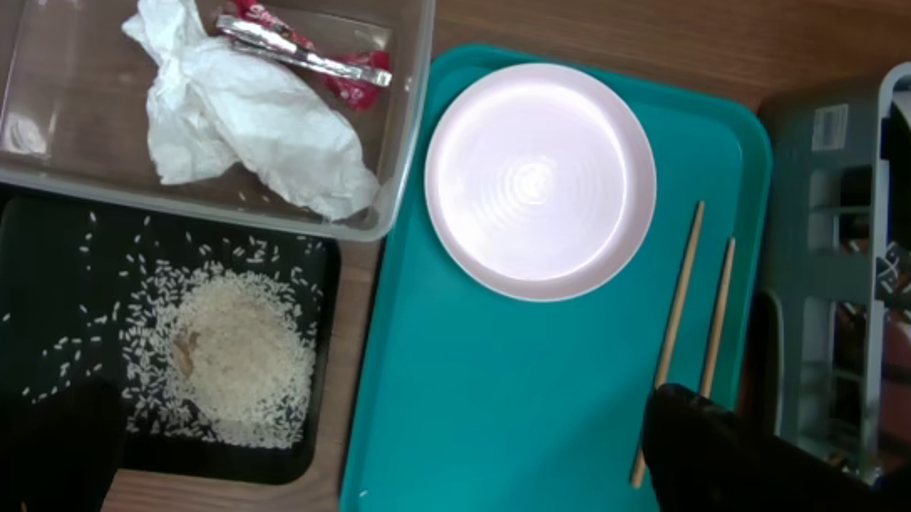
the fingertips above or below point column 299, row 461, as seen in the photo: Above.
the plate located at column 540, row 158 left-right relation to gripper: Right.
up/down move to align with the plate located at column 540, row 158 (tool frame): Down 3.3 inches.
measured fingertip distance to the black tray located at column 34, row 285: 16.2 inches.
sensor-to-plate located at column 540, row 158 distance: 17.5 inches.
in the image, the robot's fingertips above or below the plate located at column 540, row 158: Below.
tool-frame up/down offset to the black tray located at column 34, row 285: Down 6.1 inches.
